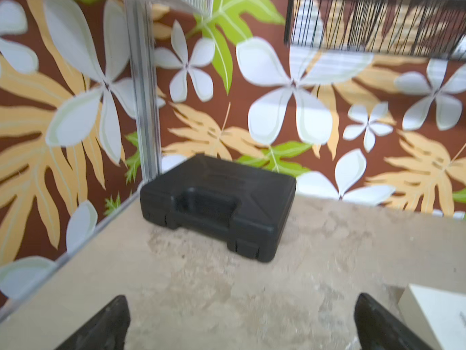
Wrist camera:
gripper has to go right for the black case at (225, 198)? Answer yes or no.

No.

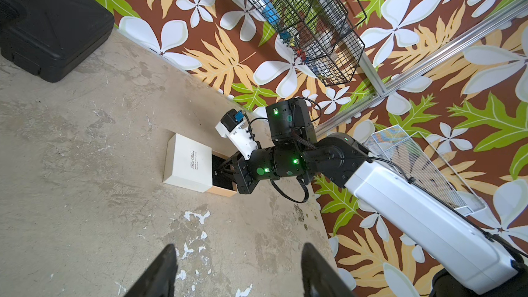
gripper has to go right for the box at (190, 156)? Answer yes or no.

No.

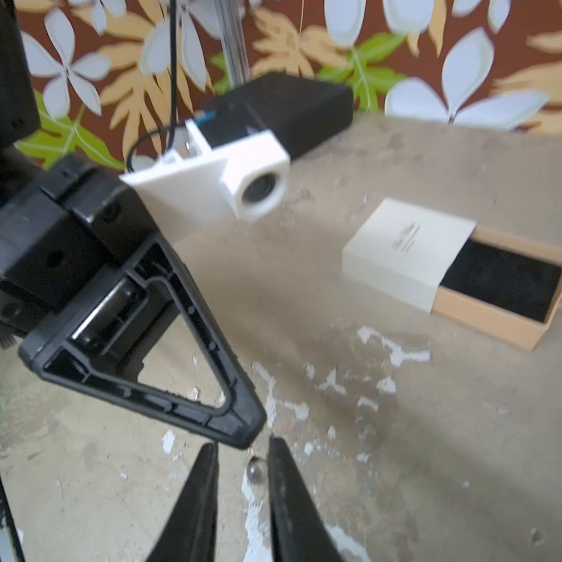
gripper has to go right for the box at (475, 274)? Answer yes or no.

Yes.

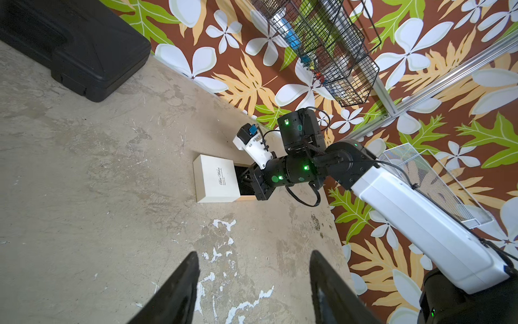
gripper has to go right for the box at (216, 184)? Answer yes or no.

No.

